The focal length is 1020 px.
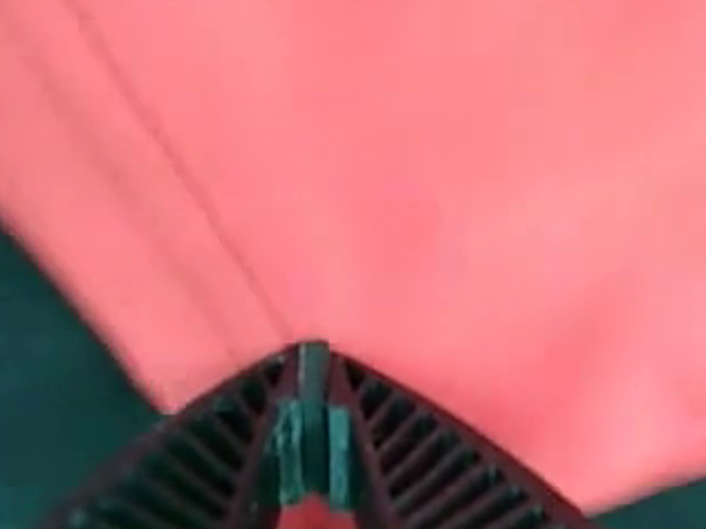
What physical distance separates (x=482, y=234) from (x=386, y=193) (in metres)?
0.014

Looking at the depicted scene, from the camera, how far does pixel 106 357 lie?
0.137m

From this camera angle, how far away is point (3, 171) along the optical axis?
0.123 meters

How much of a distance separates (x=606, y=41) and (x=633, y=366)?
0.047 m

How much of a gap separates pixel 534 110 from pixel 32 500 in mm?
90

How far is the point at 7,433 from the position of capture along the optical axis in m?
0.144

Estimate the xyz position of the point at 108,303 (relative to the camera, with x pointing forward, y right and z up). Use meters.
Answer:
(0.131, -0.031, -0.005)

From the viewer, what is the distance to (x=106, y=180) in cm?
12.4

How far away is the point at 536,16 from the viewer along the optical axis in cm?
11.5

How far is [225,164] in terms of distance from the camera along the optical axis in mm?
123

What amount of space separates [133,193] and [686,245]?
71 mm

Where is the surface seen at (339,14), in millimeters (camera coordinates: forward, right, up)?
(114, -2, 28)

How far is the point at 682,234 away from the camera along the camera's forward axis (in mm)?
132

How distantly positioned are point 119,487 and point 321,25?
0.054 metres

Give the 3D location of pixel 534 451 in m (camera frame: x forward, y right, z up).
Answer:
(0.143, 0.026, -0.026)

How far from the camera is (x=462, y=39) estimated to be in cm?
11.6

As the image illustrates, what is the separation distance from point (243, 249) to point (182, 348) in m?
0.016

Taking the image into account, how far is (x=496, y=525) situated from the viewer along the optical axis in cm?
9.5
